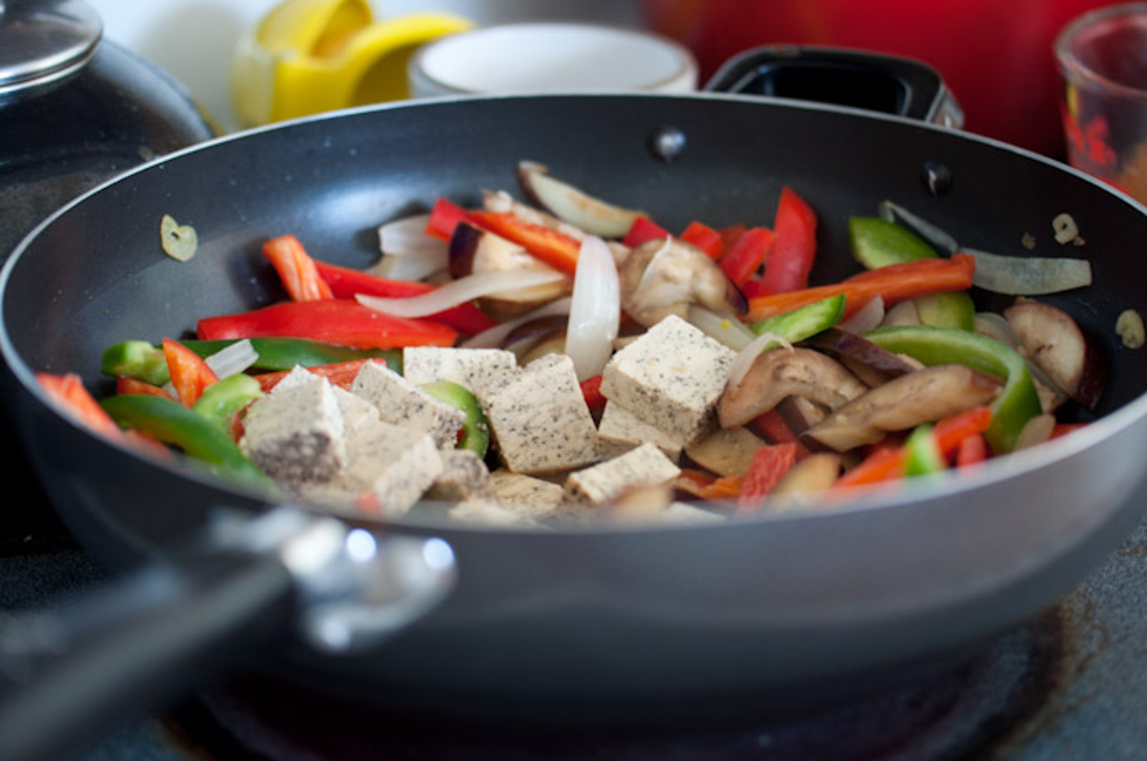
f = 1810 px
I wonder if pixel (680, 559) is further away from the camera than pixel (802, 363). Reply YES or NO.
NO
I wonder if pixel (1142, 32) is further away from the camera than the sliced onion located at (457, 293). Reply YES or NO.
YES
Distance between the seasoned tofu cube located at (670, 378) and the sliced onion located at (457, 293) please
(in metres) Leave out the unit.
0.07
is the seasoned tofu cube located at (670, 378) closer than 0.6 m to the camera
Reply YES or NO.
YES
